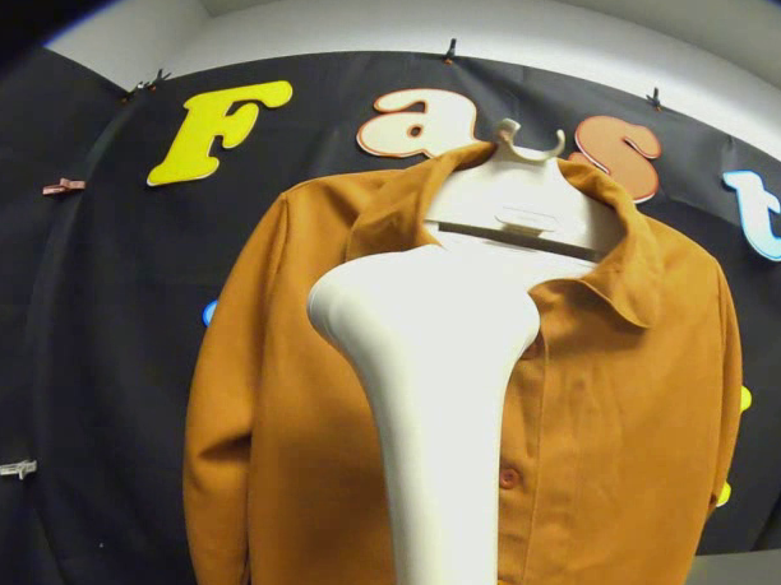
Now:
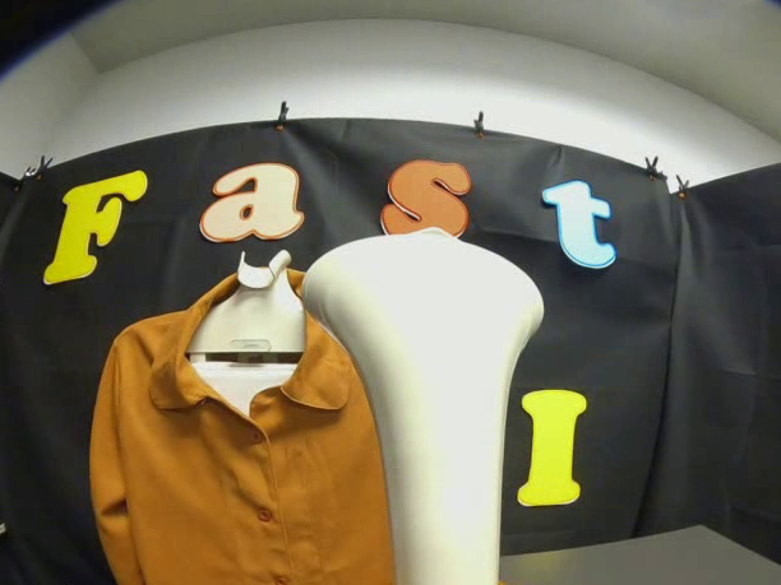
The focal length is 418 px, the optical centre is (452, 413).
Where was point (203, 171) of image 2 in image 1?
[361, 88]
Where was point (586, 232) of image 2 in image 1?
[762, 223]
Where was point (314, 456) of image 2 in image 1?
[601, 394]
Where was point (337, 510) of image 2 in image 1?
[615, 477]
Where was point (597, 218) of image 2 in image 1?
[770, 211]
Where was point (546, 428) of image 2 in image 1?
hidden
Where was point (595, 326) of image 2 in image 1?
[764, 321]
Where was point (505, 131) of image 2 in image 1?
[679, 111]
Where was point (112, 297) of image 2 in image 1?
[234, 204]
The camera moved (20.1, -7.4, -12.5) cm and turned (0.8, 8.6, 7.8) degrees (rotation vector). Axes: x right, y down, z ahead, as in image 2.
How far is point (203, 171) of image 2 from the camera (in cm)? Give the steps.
In image 1: (361, 88)
Lens distortion: too large to triangulate
Depth ~ 66.5 cm
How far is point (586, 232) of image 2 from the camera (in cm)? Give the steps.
In image 1: (762, 223)
Lens distortion: too large to triangulate
Depth ~ 87.2 cm
